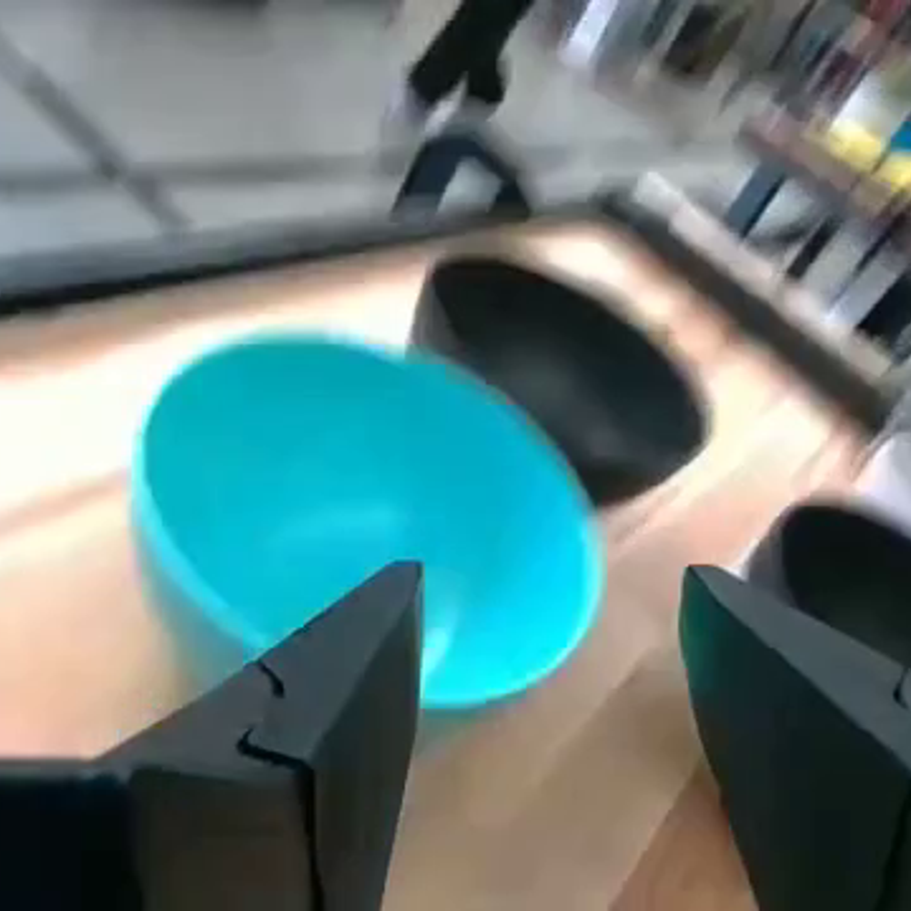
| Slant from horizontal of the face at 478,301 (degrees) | 64 deg |
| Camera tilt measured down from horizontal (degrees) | 37 deg |
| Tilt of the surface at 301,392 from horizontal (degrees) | 69 deg |
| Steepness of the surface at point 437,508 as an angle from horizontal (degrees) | 63 deg |
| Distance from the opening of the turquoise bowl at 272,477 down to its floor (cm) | 6 centimeters |
